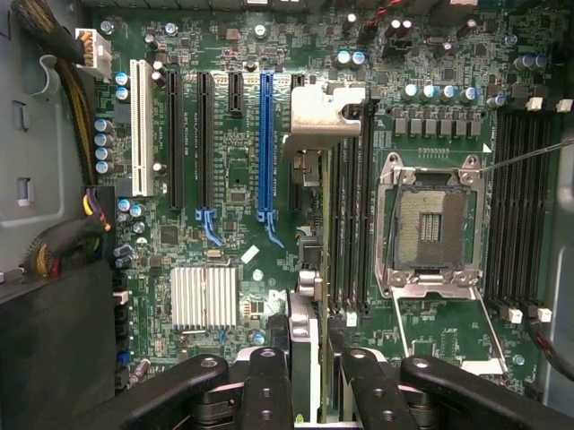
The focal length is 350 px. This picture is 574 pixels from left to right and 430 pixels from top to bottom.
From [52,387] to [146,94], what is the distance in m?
0.171

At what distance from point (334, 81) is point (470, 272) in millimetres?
165

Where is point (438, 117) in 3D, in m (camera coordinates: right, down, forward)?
(0.105, -0.070, 0.242)

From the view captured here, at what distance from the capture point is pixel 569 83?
0.793 feet

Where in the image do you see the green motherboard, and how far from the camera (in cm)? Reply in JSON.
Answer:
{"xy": [243, 171], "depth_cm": 24.2}

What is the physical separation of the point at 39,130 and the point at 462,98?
0.263 metres

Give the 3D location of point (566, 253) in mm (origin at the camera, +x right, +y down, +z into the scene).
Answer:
(196, 23, 244)

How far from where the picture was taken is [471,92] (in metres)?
0.234

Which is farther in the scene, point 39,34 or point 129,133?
point 129,133

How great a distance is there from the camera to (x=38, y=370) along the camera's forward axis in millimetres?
155

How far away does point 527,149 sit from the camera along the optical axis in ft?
0.795

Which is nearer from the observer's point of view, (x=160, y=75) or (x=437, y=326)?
(x=160, y=75)

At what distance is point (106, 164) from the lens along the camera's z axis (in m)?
0.231

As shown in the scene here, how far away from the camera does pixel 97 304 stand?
20.5 cm

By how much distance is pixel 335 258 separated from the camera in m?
0.246

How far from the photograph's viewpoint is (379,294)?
25.3 cm

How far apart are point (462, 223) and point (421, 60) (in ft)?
0.382
